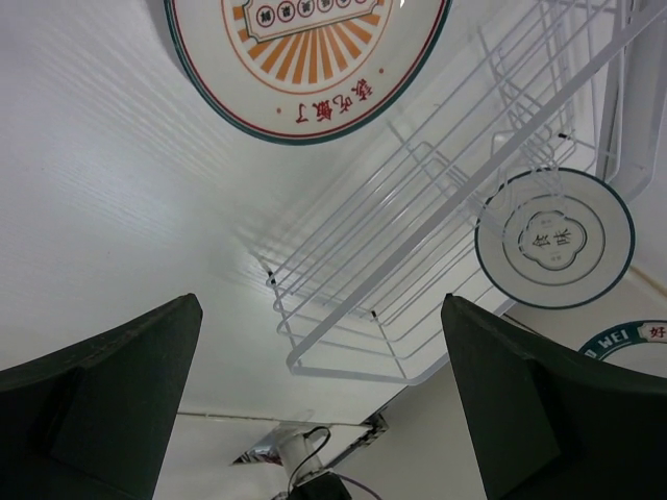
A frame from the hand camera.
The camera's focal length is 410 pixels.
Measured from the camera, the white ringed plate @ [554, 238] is 0.50 m away.
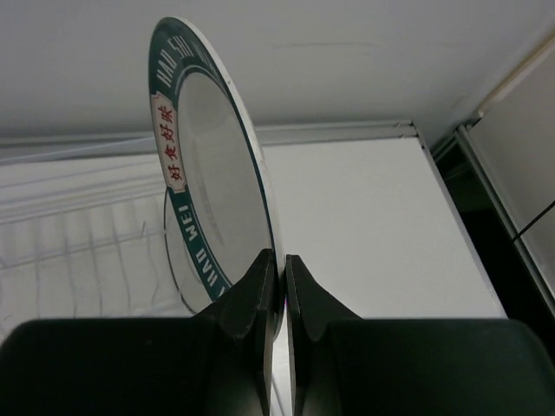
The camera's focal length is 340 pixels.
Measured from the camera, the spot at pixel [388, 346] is 0.03 m away.
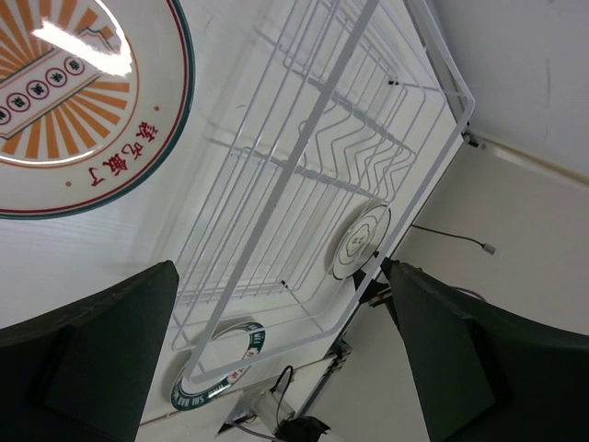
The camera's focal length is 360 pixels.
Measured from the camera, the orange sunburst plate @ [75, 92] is 0.25 m away.
